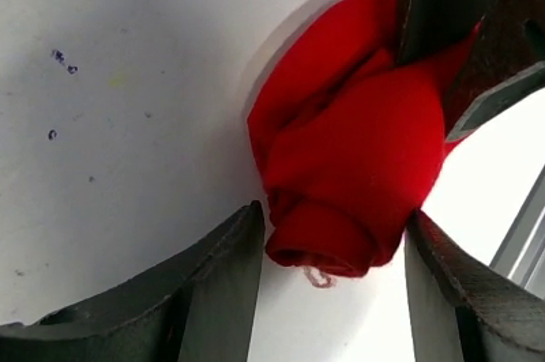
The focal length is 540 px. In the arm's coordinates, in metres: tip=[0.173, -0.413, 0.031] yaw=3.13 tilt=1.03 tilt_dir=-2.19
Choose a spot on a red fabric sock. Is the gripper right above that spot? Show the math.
Red fabric sock: at (345, 124)
Going straight down, the gripper lands at: (332, 219)
Offset right in the picture ≈ -0.004 m
Offset up in the picture ≈ 0.027 m
Picture right, in the arm's axes = (cos(yaw), sin(yaw)) = (cos(3.13), sin(3.13)) = (-1.000, 0.012)
Picture up, in the arm's axes = (-sin(yaw), cos(yaw)) = (-0.012, -1.000)
Move = offset right × picture right + offset up × picture up = -0.004 × (-1.000, 0.012) + 0.027 × (-0.012, -1.000) = (0.004, -0.027) m
Target = tip + move = (0.173, -0.413) + (0.004, -0.027) = (0.177, -0.440) m
Length of the move = √(0.004² + (-0.027)²) = 0.027 m
Lined up (within 0.02 m)? 0.027 ≥ 0.02, so no
